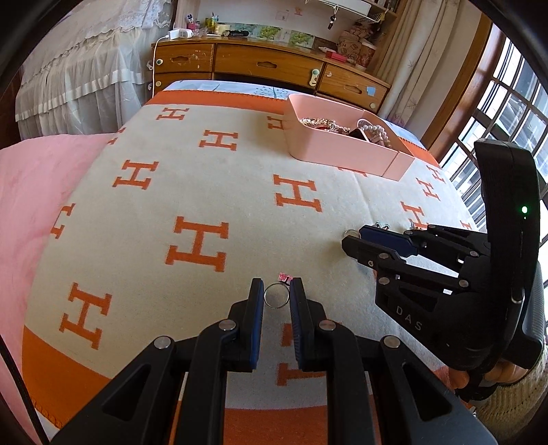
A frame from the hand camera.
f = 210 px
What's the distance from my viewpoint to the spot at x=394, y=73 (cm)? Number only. 67.6
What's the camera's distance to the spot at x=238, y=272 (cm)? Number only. 15.1
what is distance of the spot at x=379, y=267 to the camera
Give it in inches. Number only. 5.0
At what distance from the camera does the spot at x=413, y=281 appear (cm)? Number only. 10.6
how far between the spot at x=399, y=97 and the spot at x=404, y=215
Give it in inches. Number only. 37.1
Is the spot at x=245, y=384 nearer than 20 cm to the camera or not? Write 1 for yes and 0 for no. 1
